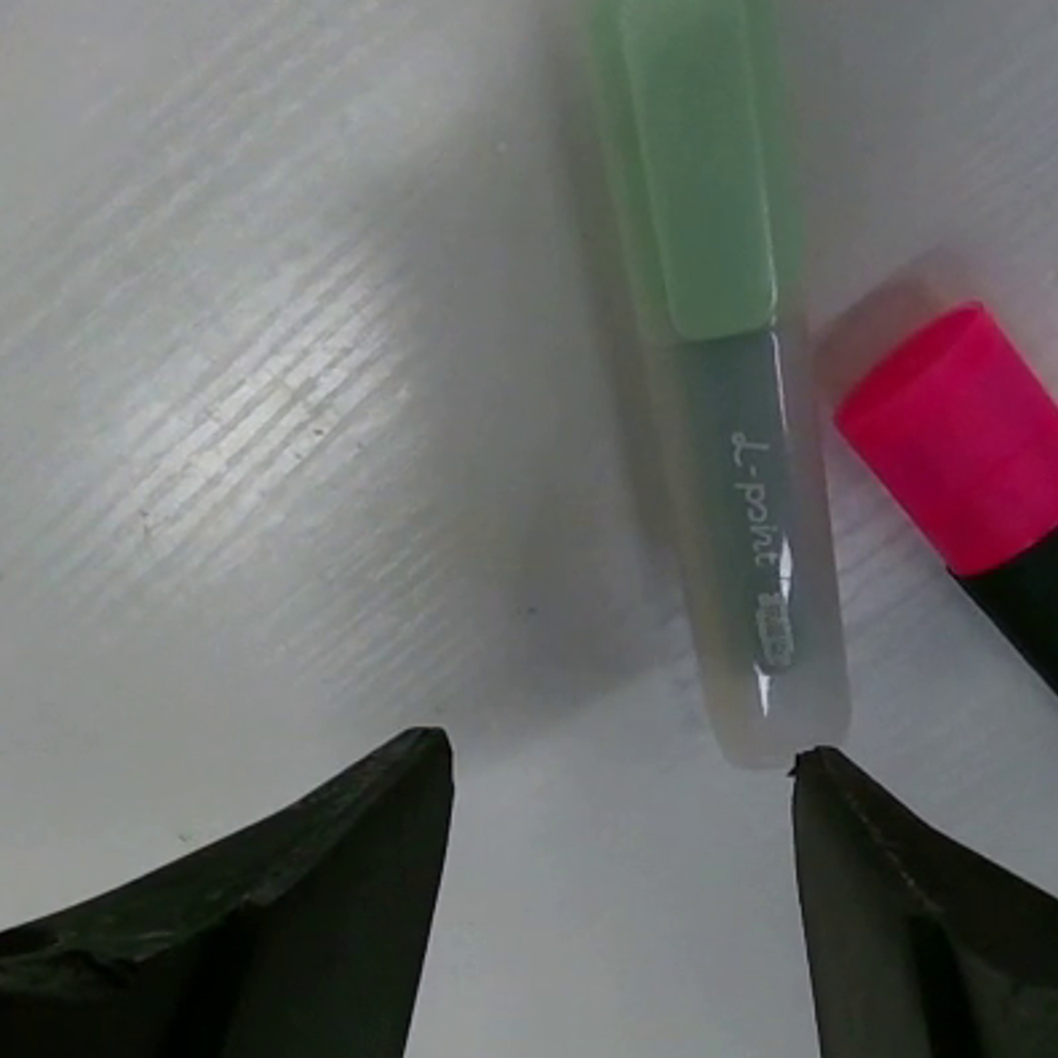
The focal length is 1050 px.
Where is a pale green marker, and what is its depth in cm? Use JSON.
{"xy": [690, 86], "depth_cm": 12.8}
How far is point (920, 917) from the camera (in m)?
0.083
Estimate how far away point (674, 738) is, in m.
0.186
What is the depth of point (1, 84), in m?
0.135
